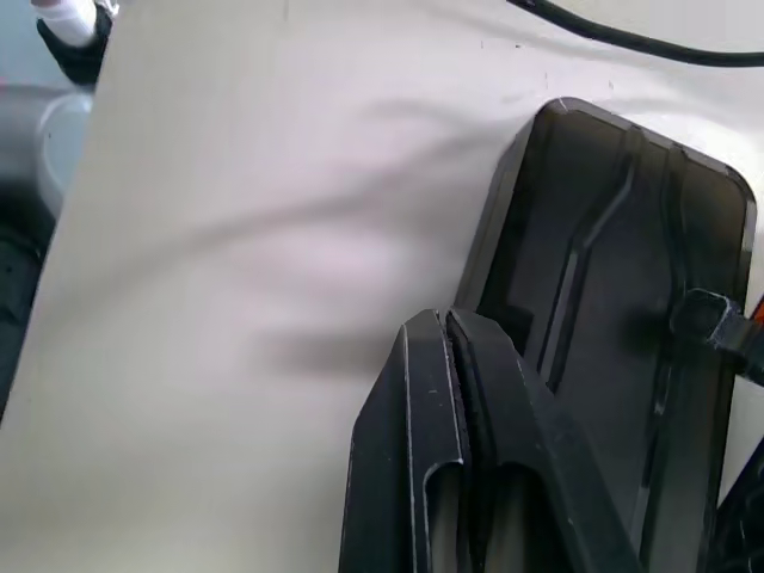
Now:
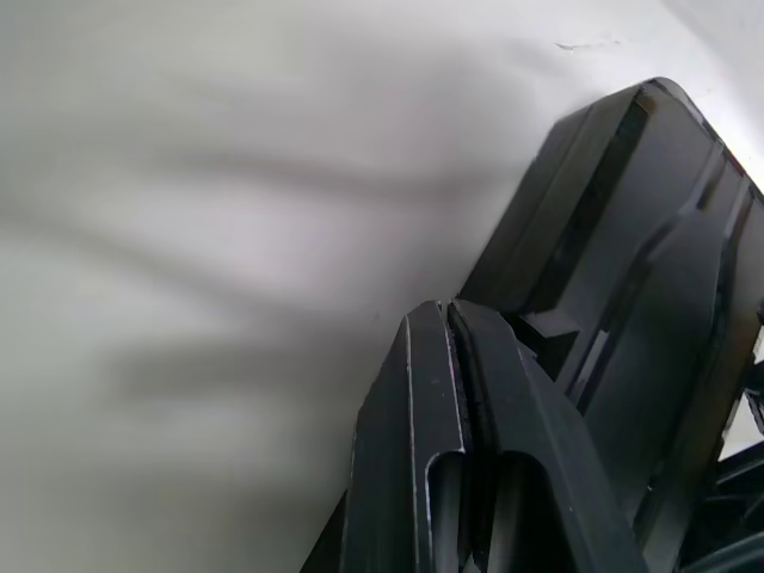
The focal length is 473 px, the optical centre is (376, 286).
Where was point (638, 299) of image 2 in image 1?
[594, 274]
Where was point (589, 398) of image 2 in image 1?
[564, 362]
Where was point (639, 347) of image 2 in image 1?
[604, 312]
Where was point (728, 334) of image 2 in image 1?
[702, 282]
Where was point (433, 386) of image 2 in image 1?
on the gripper
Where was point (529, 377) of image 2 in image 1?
on the gripper
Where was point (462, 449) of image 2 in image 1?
on the gripper
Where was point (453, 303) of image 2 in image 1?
on the gripper
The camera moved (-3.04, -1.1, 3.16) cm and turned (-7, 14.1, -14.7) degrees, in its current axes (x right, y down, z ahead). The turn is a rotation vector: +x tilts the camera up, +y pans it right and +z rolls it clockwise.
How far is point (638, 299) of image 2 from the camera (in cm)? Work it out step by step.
In image 1: (594, 274)
Lens distortion: small
Corrected for the turn = (594, 274) rotated by (7, -14.1, 14.7) degrees = (470, 257)
Disparity in x = 470 - 638 = -168 px
Pixels from centre = 470 - 376 = 94 px
Depth = (focal length × move right - pixels from centre × move ahead) / disparity = (473 × (-3.04) - 94 × 3.16) / (-168) = (-1437.92 - 297.04) / (-168) = -1734.96 / (-168) = 10.3 cm
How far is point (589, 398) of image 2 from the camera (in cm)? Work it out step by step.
In image 1: (564, 362)
Lens distortion: small
Corrected for the turn = (564, 362) rotated by (7, -14.1, 14.7) degrees = (422, 329)
Disparity in x = 422 - 589 = -167 px
Pixels from centre = 422 - 376 = 46 px
Depth = (focal length × move right - pixels from centre × move ahead) / disparity = (473 × (-3.04) - 46 × 3.16) / (-167) = (-1437.92 - 145.36) / (-167) = -1583.28 / (-167) = 9.5 cm
